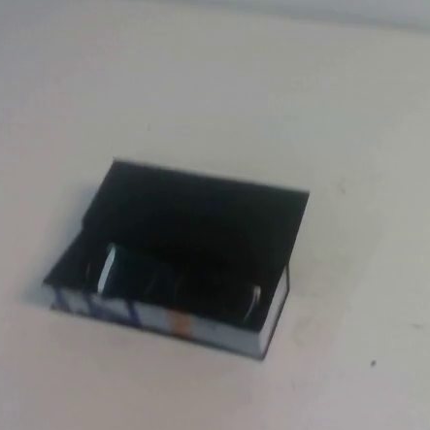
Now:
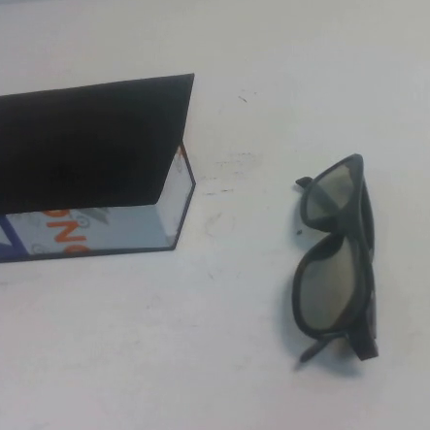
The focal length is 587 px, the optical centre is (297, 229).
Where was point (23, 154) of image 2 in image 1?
[152, 240]
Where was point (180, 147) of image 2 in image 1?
[286, 264]
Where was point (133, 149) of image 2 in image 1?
[247, 262]
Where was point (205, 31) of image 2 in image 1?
[315, 80]
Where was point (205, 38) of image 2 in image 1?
[314, 90]
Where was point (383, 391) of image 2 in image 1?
out of view
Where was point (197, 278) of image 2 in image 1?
[282, 394]
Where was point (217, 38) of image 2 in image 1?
[326, 94]
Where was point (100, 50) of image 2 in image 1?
[214, 79]
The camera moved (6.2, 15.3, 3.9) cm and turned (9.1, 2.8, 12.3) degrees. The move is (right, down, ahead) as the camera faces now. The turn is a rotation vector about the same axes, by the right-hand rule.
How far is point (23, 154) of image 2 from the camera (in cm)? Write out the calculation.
In image 1: (152, 240)
Lens distortion: small
Without the rotation = (152, 240) rotated by (-9.1, -2.8, -12.3) degrees = (134, 370)
Shift in y = 370 - 154 = 216 px
Pixels from centre = 370 - 229 = 141 px
Depth = (focal length · move down - pixels from centre · move ahead) / shift = (587 · 15.3 - 141 · 3.9) / 216 = (8981.1 - 549.9) / 216 = 8431.2 / 216 = 39.0 cm
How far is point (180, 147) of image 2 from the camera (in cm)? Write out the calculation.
In image 1: (286, 264)
Lens distortion: small
Without the rotation = (286, 264) rotated by (-9.1, -2.8, -12.3) degrees = (275, 363)
Shift in y = 363 - 147 = 216 px
Pixels from centre = 363 - 229 = 134 px
Depth = (focal length · move down - pixels from centre · move ahead) / shift = (587 · 15.3 - 134 · 3.9) / 216 = (8981.1 - 522.6) / 216 = 8458.5 / 216 = 39.2 cm
